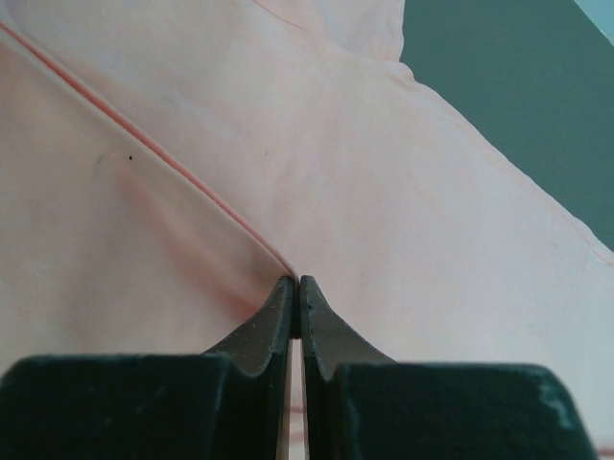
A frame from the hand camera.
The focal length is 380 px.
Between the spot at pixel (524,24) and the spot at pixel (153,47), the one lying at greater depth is the spot at pixel (524,24).
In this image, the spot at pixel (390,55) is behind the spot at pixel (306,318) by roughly 14.5 centimetres.
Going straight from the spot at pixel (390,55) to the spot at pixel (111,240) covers 20.2 centimetres.
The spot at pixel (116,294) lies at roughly 15.7 centimetres from the camera.
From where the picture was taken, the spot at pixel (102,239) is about 15.6 centimetres away.
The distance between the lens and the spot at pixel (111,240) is 15.7 centimetres.
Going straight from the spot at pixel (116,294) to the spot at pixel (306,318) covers 9.8 centimetres.
